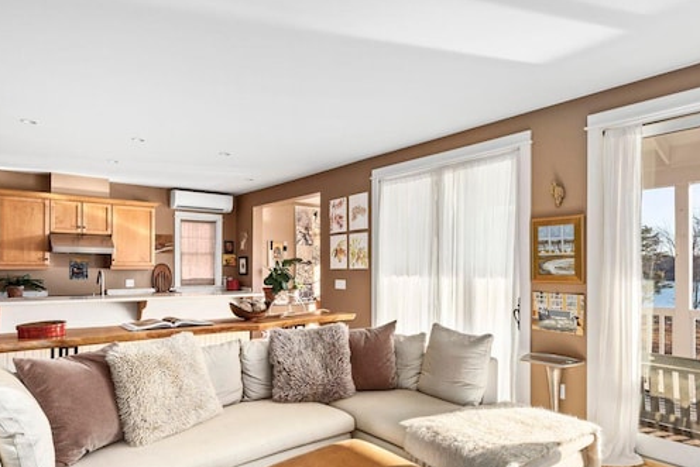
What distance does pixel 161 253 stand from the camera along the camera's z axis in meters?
7.47

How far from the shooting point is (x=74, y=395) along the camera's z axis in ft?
7.43

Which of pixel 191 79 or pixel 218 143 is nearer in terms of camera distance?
pixel 191 79

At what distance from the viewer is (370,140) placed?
15.4ft

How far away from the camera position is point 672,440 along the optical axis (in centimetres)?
304

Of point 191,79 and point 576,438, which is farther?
point 191,79

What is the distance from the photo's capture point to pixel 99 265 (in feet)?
22.5

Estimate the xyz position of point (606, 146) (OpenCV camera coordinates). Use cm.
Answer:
(180, -61, 333)

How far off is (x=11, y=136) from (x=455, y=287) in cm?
442

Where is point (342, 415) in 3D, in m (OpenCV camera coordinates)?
(-0.05, 1.16, 2.91)

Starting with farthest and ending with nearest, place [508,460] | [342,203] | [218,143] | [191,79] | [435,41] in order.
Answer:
[342,203]
[218,143]
[191,79]
[435,41]
[508,460]

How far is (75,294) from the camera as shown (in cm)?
664

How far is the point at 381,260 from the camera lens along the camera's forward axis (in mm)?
5197

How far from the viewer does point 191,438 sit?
7.98 ft

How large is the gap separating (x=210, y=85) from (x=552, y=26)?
213 centimetres

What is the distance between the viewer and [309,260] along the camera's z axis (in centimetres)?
885

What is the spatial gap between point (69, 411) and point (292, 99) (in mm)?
2435

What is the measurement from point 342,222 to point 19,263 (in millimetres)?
4163

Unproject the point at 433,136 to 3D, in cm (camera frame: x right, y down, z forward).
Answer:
(80, -93, 455)

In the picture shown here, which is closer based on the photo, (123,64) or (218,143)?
(123,64)

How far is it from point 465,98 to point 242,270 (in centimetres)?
554

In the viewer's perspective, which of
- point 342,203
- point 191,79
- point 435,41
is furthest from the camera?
point 342,203

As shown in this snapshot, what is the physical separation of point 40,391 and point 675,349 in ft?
12.5
